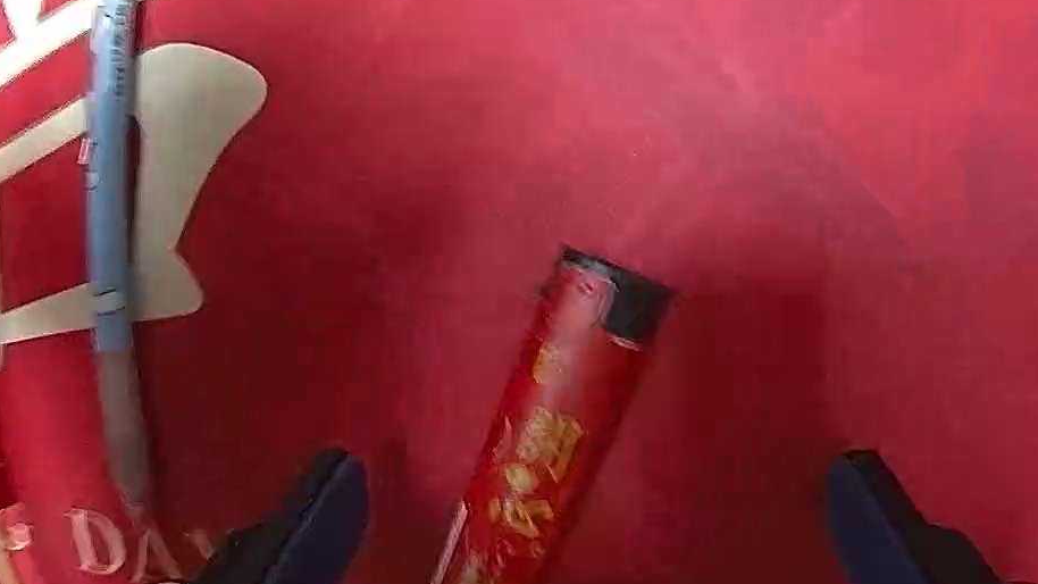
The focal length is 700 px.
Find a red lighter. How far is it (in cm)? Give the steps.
Pixel: (547, 449)
Endpoints: (488, 432), (595, 474)
Apparent size = sqrt((595 - 488)^2 + (474 - 432)^2) = 115 px
True size ≈ 2.2 cm
Distance = focal length * true size / apparent size = 700 * 2.2 / 115 = 13.4 cm
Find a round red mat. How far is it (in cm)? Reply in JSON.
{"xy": [930, 60], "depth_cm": 12.5}
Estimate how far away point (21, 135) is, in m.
0.154
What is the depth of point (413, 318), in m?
0.137
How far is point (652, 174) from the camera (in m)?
0.132
